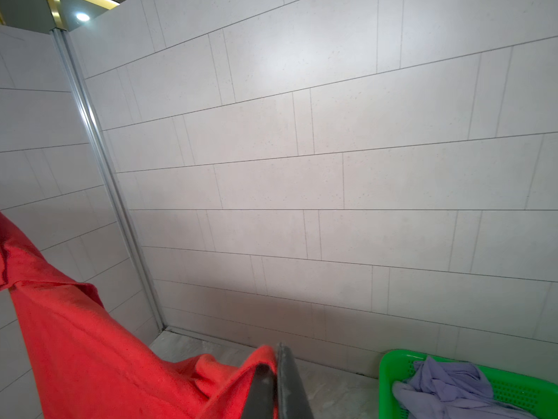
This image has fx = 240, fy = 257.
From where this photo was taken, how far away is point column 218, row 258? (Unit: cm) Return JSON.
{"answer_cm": 73.1}

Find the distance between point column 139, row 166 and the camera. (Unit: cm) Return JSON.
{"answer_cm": 74.0}

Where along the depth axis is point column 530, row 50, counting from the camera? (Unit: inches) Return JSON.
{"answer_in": 14.9}

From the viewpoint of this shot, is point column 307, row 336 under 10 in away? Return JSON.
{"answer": false}

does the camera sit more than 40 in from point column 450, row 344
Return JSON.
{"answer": false}

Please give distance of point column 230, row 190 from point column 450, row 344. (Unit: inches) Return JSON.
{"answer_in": 25.3}

